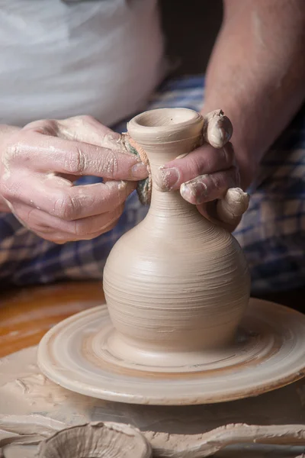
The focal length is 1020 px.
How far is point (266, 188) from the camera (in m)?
0.958
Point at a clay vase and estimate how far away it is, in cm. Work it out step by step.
Location: (172, 266)
Endpoints: (165, 108), (177, 365)
Apparent size = √((177 - 165)² + (365 - 108)²) = 257 px
True size ≈ 18.0 cm
Distance from the camera = focal length · true size / apparent size = 1020 · 18.0 / 257 = 71.4 cm
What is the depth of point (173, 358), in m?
0.716
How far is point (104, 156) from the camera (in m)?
0.724
